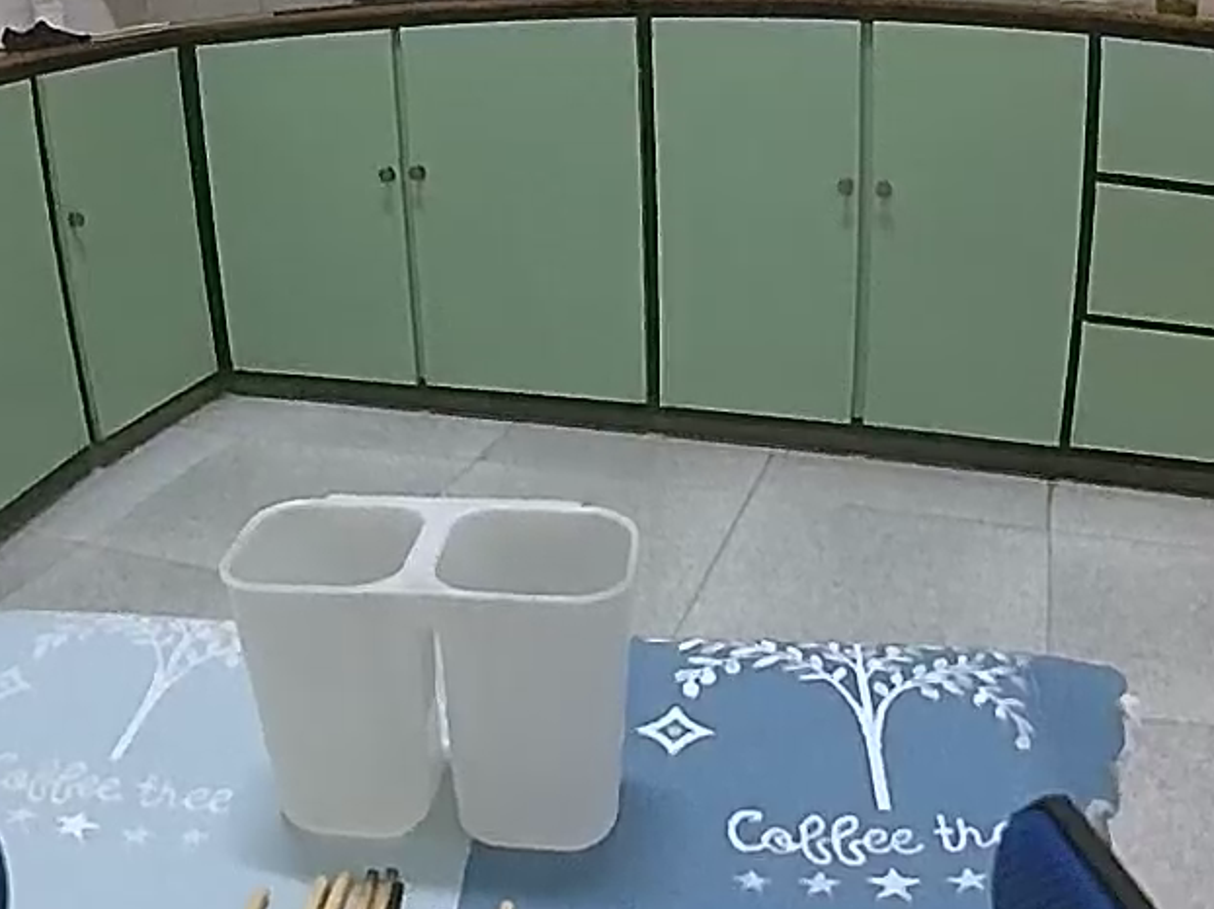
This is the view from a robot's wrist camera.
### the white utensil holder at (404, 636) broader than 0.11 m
yes

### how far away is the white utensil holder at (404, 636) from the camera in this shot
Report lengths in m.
approximately 0.430 m

